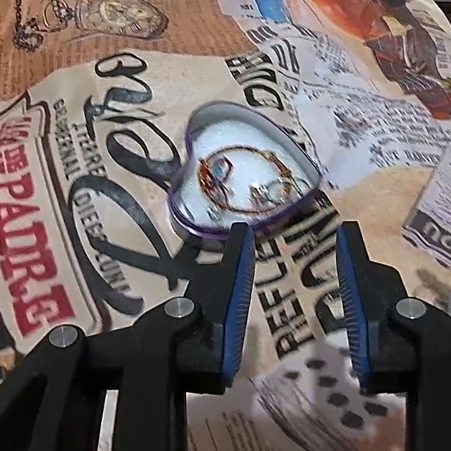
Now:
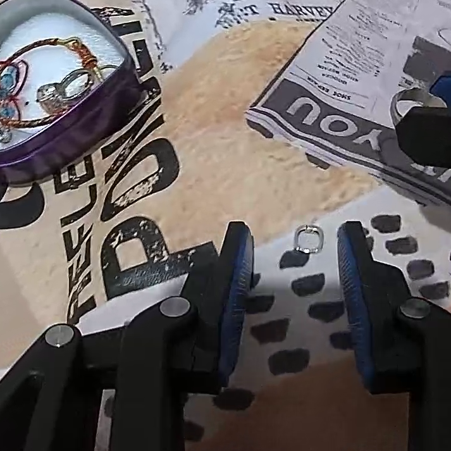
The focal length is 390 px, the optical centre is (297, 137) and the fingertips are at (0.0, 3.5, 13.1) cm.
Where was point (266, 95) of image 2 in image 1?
[410, 220]
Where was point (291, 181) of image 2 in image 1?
[430, 275]
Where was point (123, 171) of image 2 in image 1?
[315, 256]
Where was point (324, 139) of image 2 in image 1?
[444, 250]
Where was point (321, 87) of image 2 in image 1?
[439, 217]
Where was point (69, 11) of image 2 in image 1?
[257, 125]
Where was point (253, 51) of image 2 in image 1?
[401, 189]
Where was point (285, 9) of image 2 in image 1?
[413, 155]
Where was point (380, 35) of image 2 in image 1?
out of view
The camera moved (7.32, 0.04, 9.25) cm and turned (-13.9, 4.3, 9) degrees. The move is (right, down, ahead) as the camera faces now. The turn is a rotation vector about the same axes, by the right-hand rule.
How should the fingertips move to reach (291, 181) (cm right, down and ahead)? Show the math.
Match in image 1: (430, 275)
Lens distortion: too large to triangulate
Depth ≈ 14.1 cm
Right of the camera = (x - centre x) × depth / focal length = (291 - 297) × 14.1 / 390 = -0.2 cm
Down from the camera = (y - centre y) × depth / focal length = (181 - 137) × 14.1 / 390 = 1.6 cm
Offset = (right, down, depth) - fingertips = (-0.2, 1.6, 14.1) - (0.0, 3.5, 13.1) = (-0.2, -1.9, 1.0) cm
Is that point where the fingertips would close? no
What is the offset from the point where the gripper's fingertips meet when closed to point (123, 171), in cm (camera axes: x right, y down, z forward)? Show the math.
Match in image 1: (315, 256)
Lens distortion: too large to triangulate
Depth ≈ 14.8 cm
Right of the camera ≈ -7.1 cm
Down from the camera ≈ 1.4 cm
Offset = (right, down, depth) - fingertips = (-7.1, 1.4, 14.8) - (0.0, 3.5, 13.1) = (-7.1, -2.1, 1.7) cm
Is that point where the fingertips would close? no
